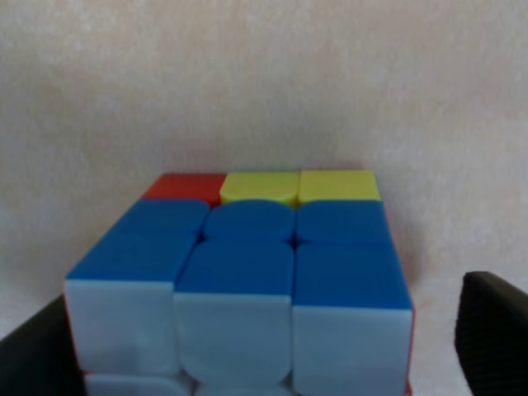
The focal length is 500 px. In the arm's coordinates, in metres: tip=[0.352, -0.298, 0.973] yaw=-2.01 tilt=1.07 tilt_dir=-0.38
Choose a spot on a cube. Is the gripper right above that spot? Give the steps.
Cube: pixel (248, 273)
Where the gripper would land: (281, 328)
Error right in the image ≈ -0.004 m
Error up in the image ≈ -0.003 m
Image right, in the arm's axes = (cos(yaw), sin(yaw)) = (cos(-2.01), sin(-2.01)) = (-0.425, -0.905)
Image up, in the arm's axes = (-sin(yaw), cos(yaw)) = (0.905, -0.425)
Move = error right * image right + error up * image up = -0.004 * (-0.425, -0.905) + (-0.003) * (0.905, -0.425) = (-0.001, 0.005) m
Target = tip + move = (0.352, -0.298) + (-0.001, 0.005) = (0.351, -0.293) m
Length of the move = sqrt((-0.001)^2 + 0.005^2) = 0.005 m
Lined up (within 0.02 m)? 0.005 < 0.02, so yes
